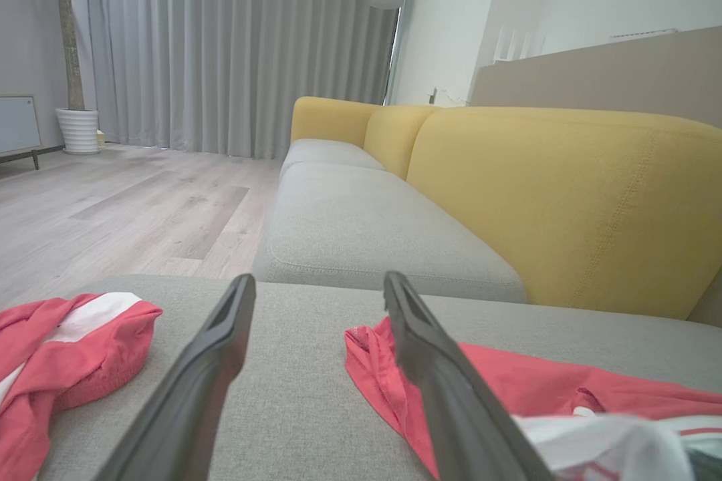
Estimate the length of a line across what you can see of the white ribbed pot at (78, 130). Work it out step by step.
Real size ≈ 28.4 cm
Opposite edges: (61, 131), (96, 130)
Apparent size = sqrt((96 - 61)^2 + (131 - 130)^2) = 35 px
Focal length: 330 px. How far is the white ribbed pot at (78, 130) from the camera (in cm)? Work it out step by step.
Depth = focal length * real size / apparent size = 330 * 28.4 / 35 = 267.8 cm
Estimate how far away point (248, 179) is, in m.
2.645
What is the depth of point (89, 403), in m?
0.249
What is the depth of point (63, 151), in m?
2.893
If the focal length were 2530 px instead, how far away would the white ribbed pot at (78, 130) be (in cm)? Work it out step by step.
Depth = focal length * real size / apparent size = 2530 * 28.4 / 35 = 2052.9 cm
